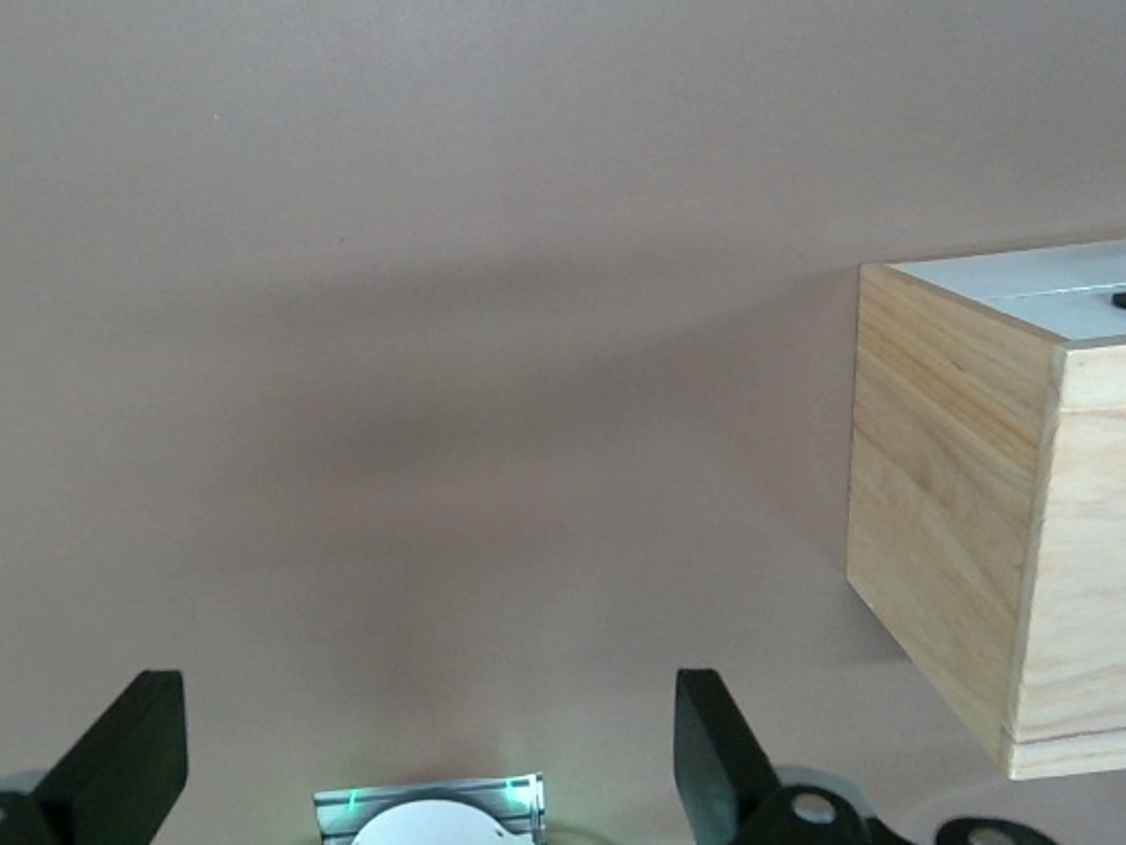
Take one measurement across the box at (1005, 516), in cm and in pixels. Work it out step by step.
True size ≈ 31.7 cm
Edges: (1005, 254), (1005, 768)
Apparent size = 768 − 254 = 514 px
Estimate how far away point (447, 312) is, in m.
0.572
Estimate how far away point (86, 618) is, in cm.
63.8
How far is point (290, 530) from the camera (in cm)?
62.2
